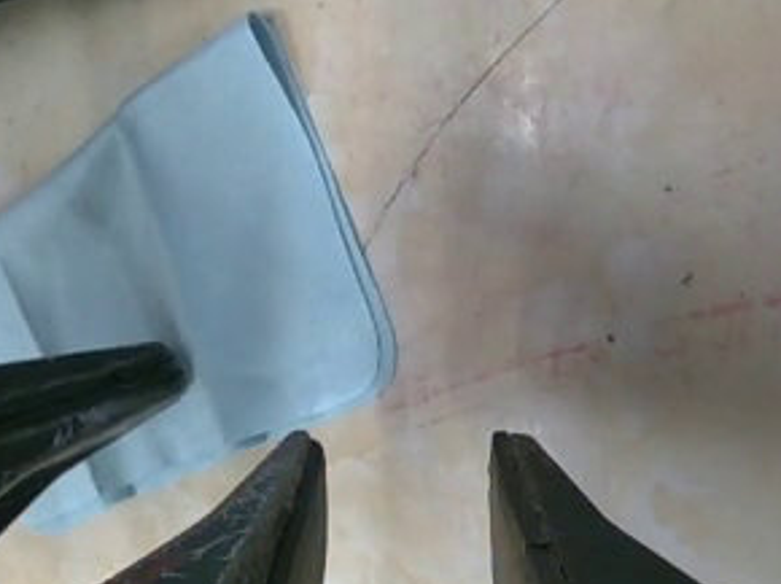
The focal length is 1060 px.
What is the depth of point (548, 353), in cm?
15.7
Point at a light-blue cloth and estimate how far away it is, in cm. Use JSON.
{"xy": [197, 232], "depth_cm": 19.7}
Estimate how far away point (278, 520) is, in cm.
10.8
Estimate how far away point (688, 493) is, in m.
0.148
